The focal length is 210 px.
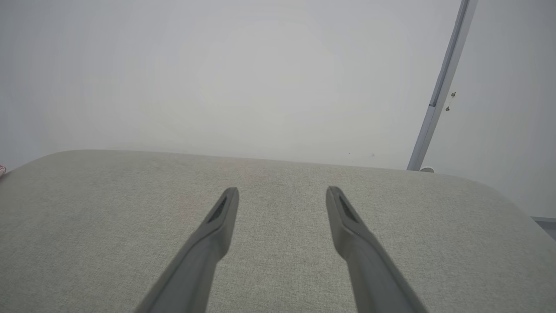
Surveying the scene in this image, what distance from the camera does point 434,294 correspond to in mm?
215

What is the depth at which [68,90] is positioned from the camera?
0.620 metres

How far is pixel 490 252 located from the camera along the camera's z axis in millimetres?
260

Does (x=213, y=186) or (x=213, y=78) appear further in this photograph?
(x=213, y=78)

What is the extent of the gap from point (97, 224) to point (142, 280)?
0.440 ft

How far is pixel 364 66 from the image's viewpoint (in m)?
0.512

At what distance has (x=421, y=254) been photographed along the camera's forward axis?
0.835ft

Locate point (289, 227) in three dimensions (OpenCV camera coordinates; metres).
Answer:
(0.013, 0.071, 0.287)

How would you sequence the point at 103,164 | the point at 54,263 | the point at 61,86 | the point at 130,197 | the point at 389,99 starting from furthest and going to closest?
the point at 61,86
the point at 389,99
the point at 103,164
the point at 130,197
the point at 54,263

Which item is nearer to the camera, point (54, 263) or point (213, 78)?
point (54, 263)

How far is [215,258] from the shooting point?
0.078 m

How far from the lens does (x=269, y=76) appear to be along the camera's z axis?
54.5 cm

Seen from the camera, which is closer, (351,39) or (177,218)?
(177,218)

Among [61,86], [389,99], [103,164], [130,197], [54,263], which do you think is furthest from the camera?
[61,86]

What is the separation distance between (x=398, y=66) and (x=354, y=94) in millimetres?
114

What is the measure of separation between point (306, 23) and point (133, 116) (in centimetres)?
55.2

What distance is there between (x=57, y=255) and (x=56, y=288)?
51 mm

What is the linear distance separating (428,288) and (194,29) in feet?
2.164

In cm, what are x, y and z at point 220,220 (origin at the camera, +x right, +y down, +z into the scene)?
(-2.3, 1.8, 8.4)

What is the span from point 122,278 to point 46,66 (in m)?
0.765

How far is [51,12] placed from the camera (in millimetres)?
516

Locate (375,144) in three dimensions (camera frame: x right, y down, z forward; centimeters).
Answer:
(26.9, -8.3, 59.9)

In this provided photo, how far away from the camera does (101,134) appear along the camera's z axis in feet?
2.234
